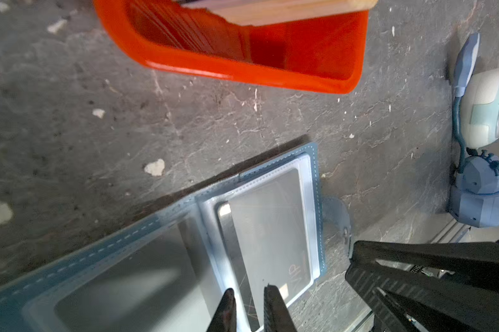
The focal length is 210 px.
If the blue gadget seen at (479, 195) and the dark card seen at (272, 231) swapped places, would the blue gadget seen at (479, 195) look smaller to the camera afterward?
no
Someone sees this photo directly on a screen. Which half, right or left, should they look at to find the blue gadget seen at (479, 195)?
right
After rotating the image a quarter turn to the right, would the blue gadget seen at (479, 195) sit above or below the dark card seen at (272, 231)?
below
